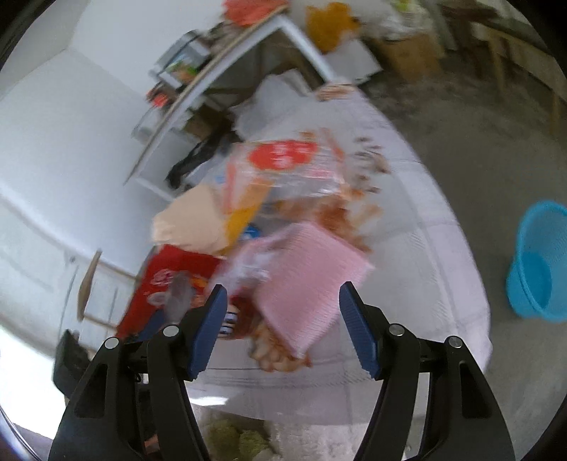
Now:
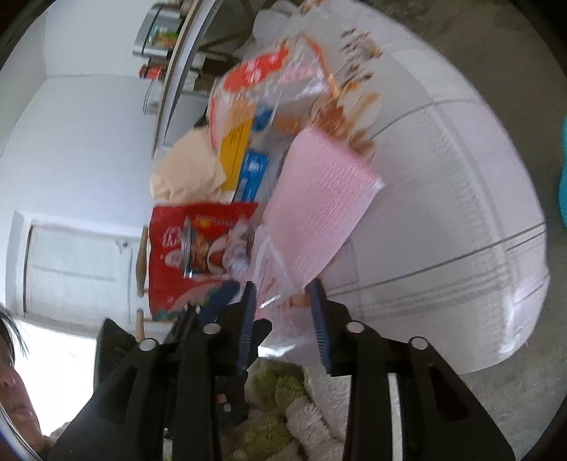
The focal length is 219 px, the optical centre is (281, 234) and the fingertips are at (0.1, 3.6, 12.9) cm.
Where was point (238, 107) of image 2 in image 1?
[259, 185]
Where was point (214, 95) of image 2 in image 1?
[236, 162]
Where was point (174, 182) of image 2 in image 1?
[184, 236]
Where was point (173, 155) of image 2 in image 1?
[184, 206]
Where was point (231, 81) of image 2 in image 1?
[256, 156]
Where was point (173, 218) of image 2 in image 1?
[169, 262]
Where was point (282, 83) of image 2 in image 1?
[307, 177]
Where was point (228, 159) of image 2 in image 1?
[233, 229]
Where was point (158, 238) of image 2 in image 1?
[151, 275]
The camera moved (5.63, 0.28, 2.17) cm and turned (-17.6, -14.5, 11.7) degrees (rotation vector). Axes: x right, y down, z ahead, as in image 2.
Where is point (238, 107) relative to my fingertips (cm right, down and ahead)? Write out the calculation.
Match in image 1: (259, 185)
Lens distortion: too large to triangulate
Depth by eye ≈ 17.6 cm
Right of the camera ≈ -4.0 cm
Down from the camera ≈ -11.7 cm
Offset = (right, down, depth) − fingertips = (-4.0, -11.7, 17.6) − (0.1, 3.6, 12.9) = (-4.1, -15.3, 4.7) cm
Between the fingers? no
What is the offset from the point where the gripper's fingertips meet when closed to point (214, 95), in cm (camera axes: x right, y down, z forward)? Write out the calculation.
Match in image 1: (236, 162)
Lens distortion: too large to triangulate
Depth by eye ≈ 20.3 cm
Right of the camera ≈ -7.6 cm
Down from the camera ≈ -15.7 cm
Offset = (right, down, depth) − fingertips = (-7.6, -15.7, 20.3) − (0.1, 3.6, 12.9) = (-7.7, -19.3, 7.4) cm
Between the fingers? no
